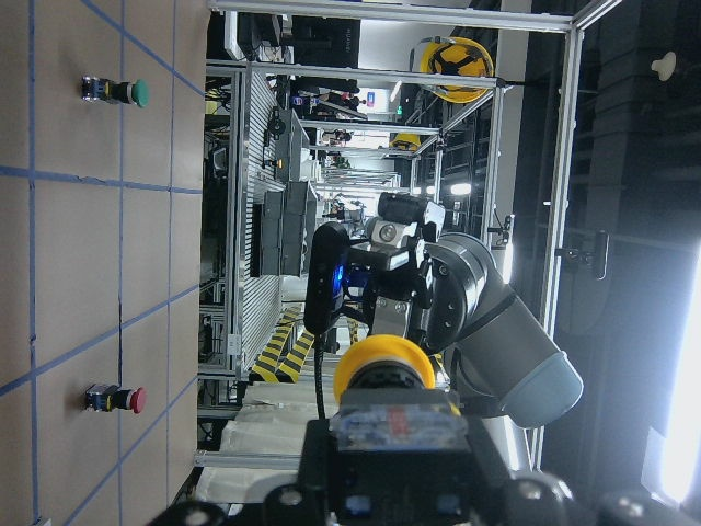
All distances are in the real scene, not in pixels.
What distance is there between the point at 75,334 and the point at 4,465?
0.603ft

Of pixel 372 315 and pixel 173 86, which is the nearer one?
pixel 372 315

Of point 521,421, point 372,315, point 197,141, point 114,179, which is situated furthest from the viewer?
point 197,141

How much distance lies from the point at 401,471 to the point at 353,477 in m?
0.012

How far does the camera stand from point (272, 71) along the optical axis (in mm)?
1891

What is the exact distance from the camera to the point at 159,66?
940 millimetres

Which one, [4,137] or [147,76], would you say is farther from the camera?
[147,76]

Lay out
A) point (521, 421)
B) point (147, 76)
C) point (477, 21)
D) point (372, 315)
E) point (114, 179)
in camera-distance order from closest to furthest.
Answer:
point (372, 315) < point (521, 421) < point (114, 179) < point (147, 76) < point (477, 21)

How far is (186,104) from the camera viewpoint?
3.565 feet

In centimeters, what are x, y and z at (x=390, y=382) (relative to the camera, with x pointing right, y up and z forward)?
(1.1, -4.1, 17.5)

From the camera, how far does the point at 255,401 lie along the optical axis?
2098 millimetres

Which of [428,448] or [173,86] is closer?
[428,448]

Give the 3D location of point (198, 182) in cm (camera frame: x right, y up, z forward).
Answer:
(-37.2, 18.4, 118.8)

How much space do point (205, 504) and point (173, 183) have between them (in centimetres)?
100.5

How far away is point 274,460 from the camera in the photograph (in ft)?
4.624

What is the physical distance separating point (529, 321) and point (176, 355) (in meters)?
0.833

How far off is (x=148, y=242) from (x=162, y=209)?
3.55 inches

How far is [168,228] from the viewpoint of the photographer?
101.4 centimetres

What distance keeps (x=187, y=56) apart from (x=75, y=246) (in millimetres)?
584

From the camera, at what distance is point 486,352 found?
0.496 meters

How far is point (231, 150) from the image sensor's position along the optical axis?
177.5 centimetres

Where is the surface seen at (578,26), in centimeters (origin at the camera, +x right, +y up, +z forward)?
(57.0, 61.0, 132.6)

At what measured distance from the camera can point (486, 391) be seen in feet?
1.697
